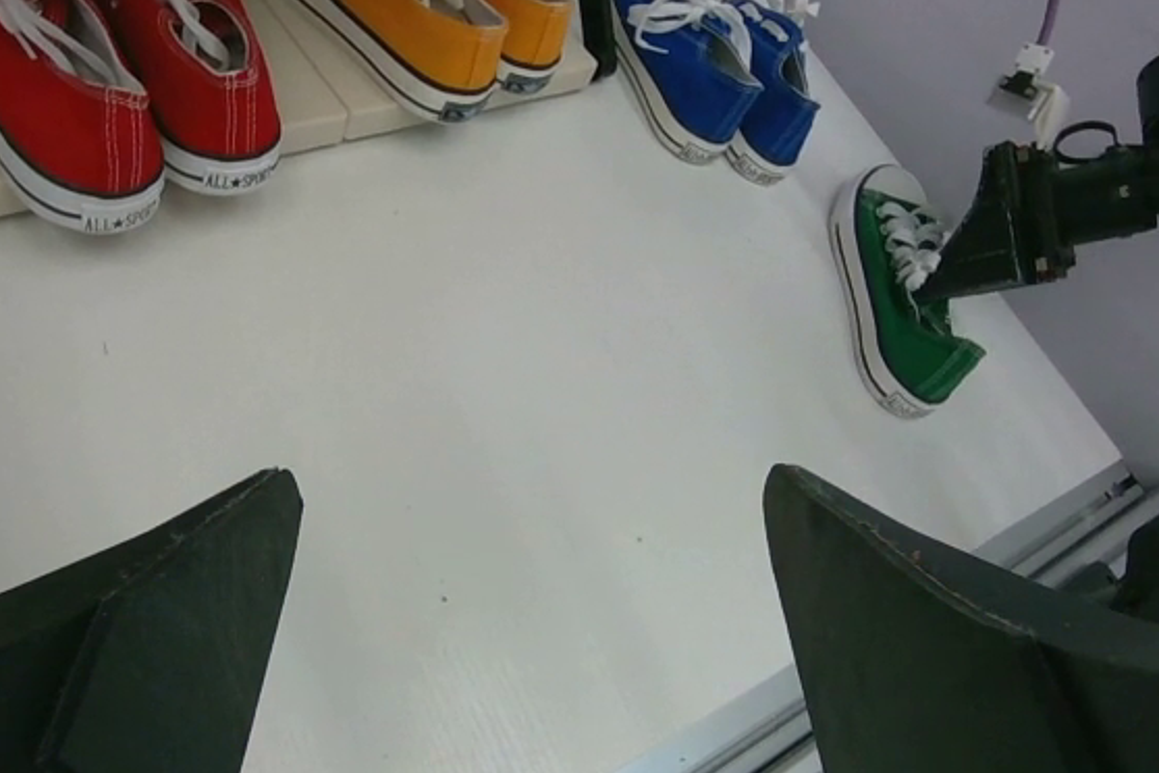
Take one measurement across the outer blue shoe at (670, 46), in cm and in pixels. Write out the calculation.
Actual size ≈ 10.2 cm
Opposite edges: (623, 69), (738, 14)
Size in pixels = √((738 − 623)² + (69 − 14)²) = 127 px
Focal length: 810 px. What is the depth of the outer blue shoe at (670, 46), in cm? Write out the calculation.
Depth = focal length × actual size / size in pixels = 810 × 10.2 / 127 = 65.1 cm
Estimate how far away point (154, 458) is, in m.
0.367
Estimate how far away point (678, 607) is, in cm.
43.9
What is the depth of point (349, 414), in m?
0.418
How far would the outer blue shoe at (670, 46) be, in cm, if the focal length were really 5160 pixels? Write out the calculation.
Depth = focal length × actual size / size in pixels = 5160 × 10.2 / 127 = 414.4 cm
